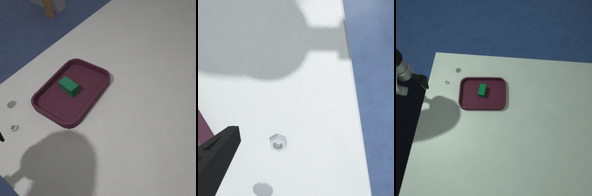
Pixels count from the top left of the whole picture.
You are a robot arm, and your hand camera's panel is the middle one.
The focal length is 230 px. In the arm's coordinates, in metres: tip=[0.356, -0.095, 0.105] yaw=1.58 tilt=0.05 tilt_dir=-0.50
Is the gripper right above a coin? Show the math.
Coin: pixel (263, 189)
Going straight down, the gripper lands at: (338, 58)
Offset right in the picture ≈ -0.088 m
Offset up in the picture ≈ -0.170 m
Picture right, in the arm's axes = (cos(yaw), sin(yaw)) = (cos(1.58), sin(1.58)) = (-0.009, 1.000)
Picture up, in the arm's axes = (-sin(yaw), cos(yaw)) = (-1.000, -0.009)
Move = offset right · picture right + offset up · picture up = -0.088 · (-0.009, 1.000) + (-0.170) · (-1.000, -0.009) = (0.171, -0.086) m
Target = tip + move = (0.356, -0.095) + (0.171, -0.086) = (0.527, -0.181) m
Length of the move = √(0.171² + (-0.086)²) = 0.191 m
Lined up (within 0.02 m)? 0.191 ≥ 0.02, so no
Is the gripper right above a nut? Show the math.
Nut: pixel (277, 146)
Going straight down, the gripper lands at: (338, 58)
Offset right in the picture ≈ -0.063 m
Offset up in the picture ≈ -0.099 m
Picture right, in the arm's axes = (cos(yaw), sin(yaw)) = (cos(1.58), sin(1.58)) = (-0.009, 1.000)
Picture up, in the arm's axes = (-sin(yaw), cos(yaw)) = (-1.000, -0.009)
Move = offset right · picture right + offset up · picture up = -0.063 · (-0.009, 1.000) + (-0.099) · (-1.000, -0.009) = (0.100, -0.062) m
Target = tip + move = (0.356, -0.095) + (0.100, -0.062) = (0.456, -0.157) m
Length of the move = √(0.100² + (-0.062)²) = 0.118 m
Lined up (within 0.02 m)? 0.118 ≥ 0.02, so no
